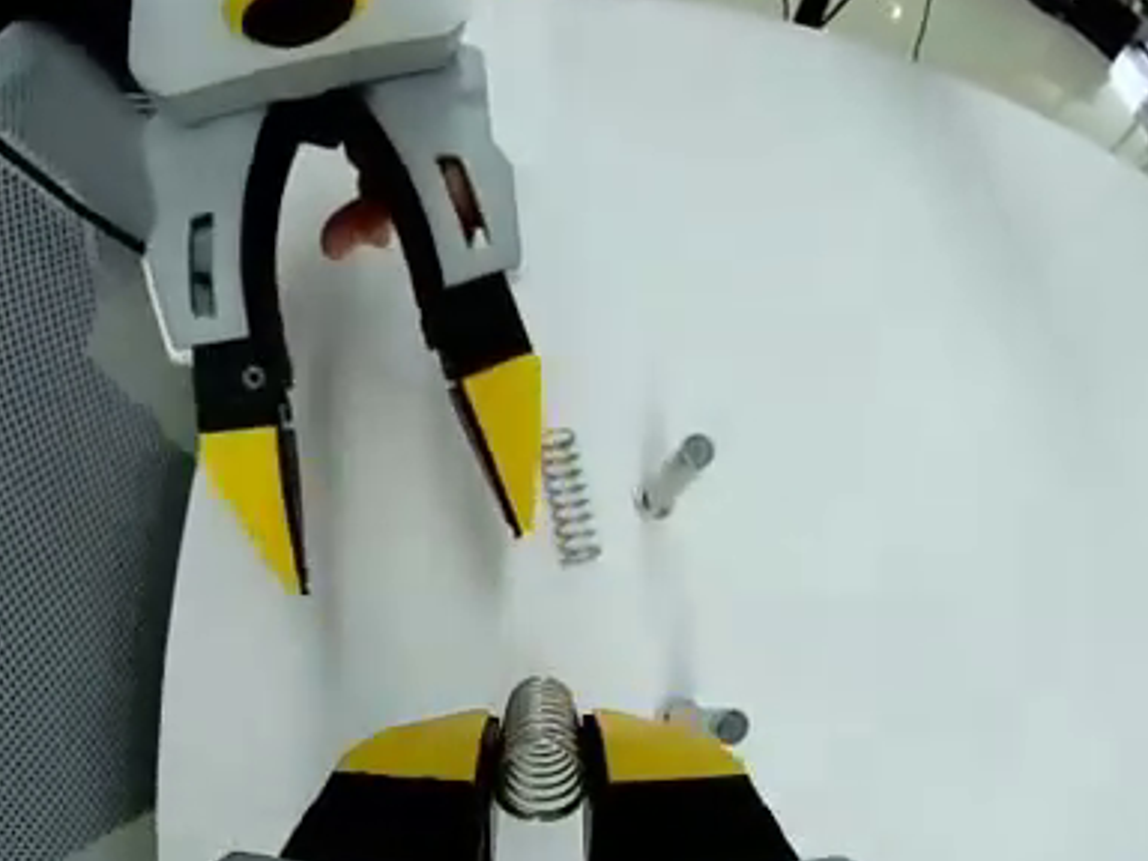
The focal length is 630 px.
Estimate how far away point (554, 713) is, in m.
0.123
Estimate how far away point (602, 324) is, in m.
0.280
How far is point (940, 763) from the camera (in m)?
0.207
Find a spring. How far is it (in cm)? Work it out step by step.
Location: (563, 473)
Opposite edges: (552, 428), (582, 563)
Span in pixels = sqrt((582 - 552)**2 + (563 - 428)**2) = 138 px
Physical span ~ 5.6 cm
Depth = focal length * physical span / span in pixels = 630 * 5.6 / 138 = 25.6 cm
